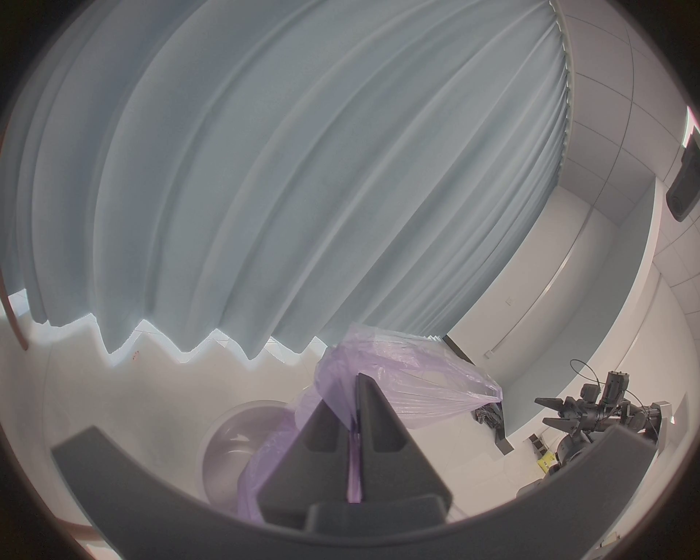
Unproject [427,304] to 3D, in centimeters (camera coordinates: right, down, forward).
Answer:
(48.0, 14.6, 111.0)

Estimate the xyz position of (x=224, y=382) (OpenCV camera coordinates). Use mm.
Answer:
(-345, 279, 418)

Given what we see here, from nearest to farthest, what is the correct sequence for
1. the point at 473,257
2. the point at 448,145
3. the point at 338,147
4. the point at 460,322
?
1. the point at 338,147
2. the point at 448,145
3. the point at 473,257
4. the point at 460,322

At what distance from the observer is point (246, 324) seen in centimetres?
48.7

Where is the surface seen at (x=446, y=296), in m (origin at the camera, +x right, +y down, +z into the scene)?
(0.666, 0.108, 1.216)

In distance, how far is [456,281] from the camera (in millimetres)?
1147

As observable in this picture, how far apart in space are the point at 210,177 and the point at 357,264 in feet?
1.317

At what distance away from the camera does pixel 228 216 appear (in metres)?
0.276

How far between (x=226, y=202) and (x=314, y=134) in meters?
0.219

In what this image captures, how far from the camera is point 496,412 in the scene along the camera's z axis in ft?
3.467

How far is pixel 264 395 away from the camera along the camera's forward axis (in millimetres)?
471

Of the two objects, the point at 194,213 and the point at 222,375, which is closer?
the point at 194,213

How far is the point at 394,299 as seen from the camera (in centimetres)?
84.0

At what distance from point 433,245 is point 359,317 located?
1.420 ft

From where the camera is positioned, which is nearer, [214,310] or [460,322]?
[214,310]

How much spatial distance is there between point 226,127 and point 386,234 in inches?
16.93

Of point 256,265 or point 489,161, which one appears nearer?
point 256,265

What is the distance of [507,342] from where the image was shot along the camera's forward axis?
1785mm

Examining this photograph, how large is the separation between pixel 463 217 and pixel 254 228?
2.605 ft

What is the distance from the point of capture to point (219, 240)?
28.8cm

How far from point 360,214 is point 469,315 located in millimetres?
2152

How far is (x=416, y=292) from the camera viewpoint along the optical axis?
2.954 ft

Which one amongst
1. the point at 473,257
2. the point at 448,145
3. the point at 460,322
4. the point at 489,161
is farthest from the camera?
the point at 460,322
